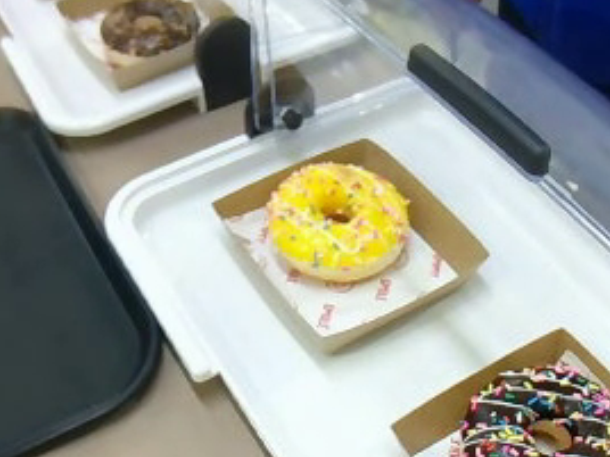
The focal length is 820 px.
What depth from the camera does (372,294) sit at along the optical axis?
52.5 cm

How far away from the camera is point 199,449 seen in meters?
0.463

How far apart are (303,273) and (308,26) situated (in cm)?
17.1

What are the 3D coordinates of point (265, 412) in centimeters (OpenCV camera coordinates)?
(-2.3, 10.7, 47.3)

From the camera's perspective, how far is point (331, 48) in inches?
22.46

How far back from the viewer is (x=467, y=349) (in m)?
0.502

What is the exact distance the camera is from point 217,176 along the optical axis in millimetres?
599

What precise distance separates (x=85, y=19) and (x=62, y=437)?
463 millimetres

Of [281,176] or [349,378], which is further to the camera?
[281,176]

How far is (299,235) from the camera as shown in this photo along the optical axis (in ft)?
1.742

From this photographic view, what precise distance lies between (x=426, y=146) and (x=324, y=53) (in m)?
0.114

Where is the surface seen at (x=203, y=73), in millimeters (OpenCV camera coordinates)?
(-81, -126, 660)

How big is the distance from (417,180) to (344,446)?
0.195m

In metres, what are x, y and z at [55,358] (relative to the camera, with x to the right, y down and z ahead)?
(-0.161, 0.082, 0.509)

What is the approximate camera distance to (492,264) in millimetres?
549

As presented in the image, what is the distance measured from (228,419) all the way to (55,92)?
0.363 m

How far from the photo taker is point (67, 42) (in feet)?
2.495

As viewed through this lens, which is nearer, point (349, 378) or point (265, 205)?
point (349, 378)

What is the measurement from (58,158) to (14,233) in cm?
7.5

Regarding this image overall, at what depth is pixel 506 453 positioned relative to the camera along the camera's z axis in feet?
1.351
